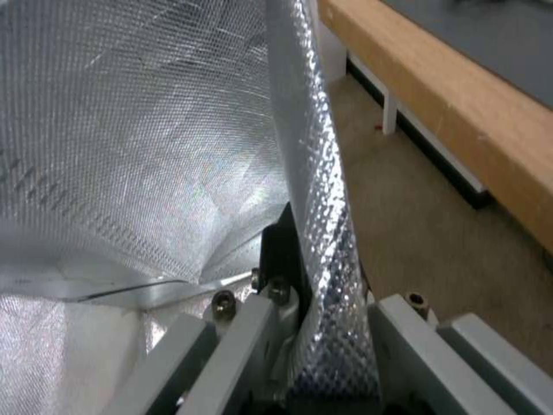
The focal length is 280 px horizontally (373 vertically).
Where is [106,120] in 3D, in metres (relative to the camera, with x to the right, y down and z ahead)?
(-0.081, -0.031, 0.132)

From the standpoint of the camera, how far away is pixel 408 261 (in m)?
0.926

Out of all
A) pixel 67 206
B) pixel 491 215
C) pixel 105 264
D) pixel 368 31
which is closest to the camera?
pixel 67 206

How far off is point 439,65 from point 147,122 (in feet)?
0.558

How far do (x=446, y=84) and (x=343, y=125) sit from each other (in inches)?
49.15

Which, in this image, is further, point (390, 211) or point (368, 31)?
point (390, 211)

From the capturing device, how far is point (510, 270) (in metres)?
0.858

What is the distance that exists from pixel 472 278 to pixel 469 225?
0.545 feet

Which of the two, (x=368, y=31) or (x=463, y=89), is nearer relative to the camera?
(x=463, y=89)

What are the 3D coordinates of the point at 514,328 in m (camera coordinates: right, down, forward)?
(0.654, 0.253, 0.770)

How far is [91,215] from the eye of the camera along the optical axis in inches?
5.77

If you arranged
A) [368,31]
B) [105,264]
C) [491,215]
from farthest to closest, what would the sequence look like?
[491,215] > [368,31] > [105,264]

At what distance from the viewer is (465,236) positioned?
0.943 meters

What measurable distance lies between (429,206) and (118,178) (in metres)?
1.093

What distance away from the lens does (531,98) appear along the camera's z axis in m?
0.142

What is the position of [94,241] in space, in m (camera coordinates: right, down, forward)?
(-0.102, 0.014, 0.155)

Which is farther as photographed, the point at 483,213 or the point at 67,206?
the point at 483,213

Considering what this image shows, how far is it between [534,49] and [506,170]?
0.087 metres

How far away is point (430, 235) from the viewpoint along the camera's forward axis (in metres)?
0.965

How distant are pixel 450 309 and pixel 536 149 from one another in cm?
84.1

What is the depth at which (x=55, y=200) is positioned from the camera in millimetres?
135

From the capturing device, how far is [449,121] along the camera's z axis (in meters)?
0.148

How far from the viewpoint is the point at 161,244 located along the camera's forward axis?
0.173 m
